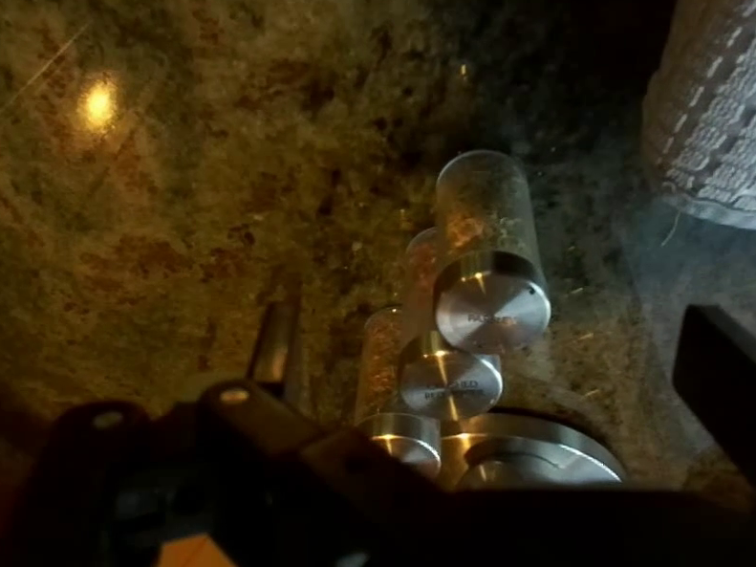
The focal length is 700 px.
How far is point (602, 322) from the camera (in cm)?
38.8
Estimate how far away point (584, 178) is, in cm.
32.9
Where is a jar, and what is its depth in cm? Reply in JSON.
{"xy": [490, 296], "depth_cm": 26.1}
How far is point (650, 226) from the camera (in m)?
0.34
